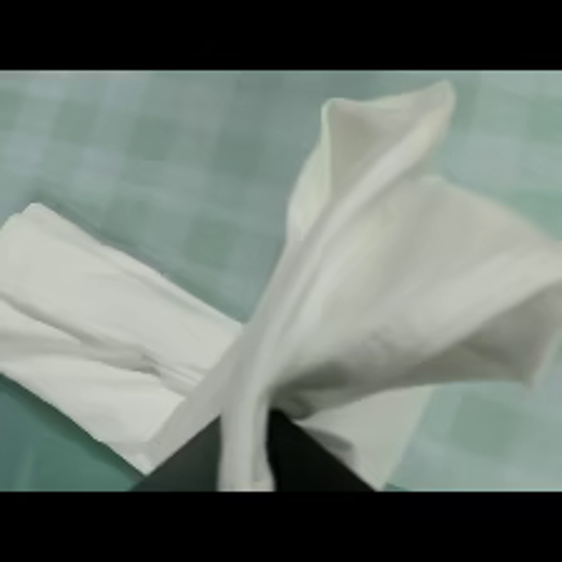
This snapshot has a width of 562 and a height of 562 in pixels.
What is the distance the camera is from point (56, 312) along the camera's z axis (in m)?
0.471

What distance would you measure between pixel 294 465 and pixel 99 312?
0.349 metres

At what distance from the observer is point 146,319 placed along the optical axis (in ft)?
1.510

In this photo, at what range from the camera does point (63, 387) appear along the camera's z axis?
18.05 inches

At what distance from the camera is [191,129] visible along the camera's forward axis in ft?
1.630

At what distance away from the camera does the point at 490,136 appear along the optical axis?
1.429 feet

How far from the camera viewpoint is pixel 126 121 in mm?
512

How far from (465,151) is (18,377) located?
1.291 feet

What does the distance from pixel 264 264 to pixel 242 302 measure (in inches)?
1.39

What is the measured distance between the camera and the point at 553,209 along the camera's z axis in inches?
16.27

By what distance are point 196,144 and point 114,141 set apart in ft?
0.254

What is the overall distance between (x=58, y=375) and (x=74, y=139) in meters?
0.215

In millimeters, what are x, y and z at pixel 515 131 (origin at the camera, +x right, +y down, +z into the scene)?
(203, -135, 432)

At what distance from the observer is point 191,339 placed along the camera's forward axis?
1.481 ft

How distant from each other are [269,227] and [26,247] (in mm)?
212

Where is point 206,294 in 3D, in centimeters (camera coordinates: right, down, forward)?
(-3.0, -1.4, 46.3)

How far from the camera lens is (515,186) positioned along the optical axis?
0.424 meters

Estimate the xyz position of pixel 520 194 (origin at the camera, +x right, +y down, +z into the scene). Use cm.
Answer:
(20.2, -8.6, 42.1)
